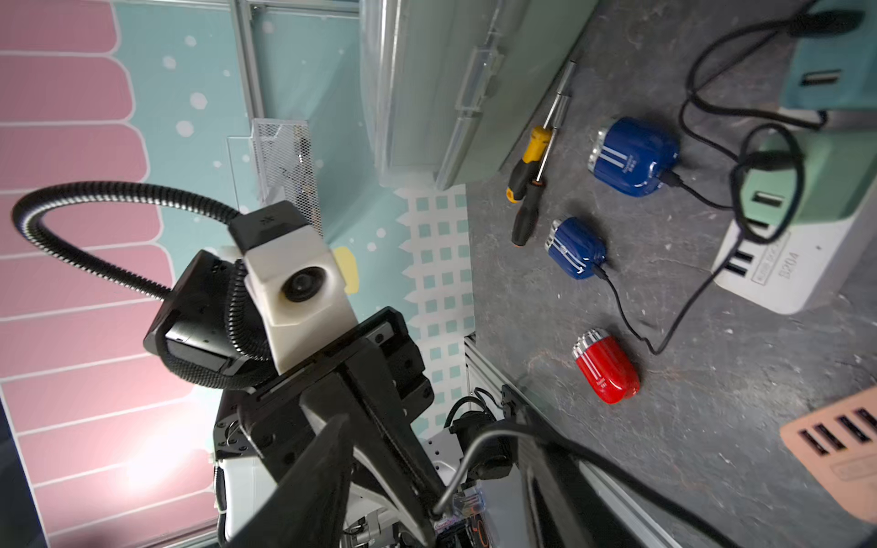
[request] What translation, sideways and vertical only, points the jaws at the white power strip @ (790, 275)?
[reply] Right: 21.3 cm, up: 0.1 cm.
[request] Quick check: fingertips to the white power strip @ (790, 275), along the approach axis, how far?
[reply] Roughly 10.0 cm.
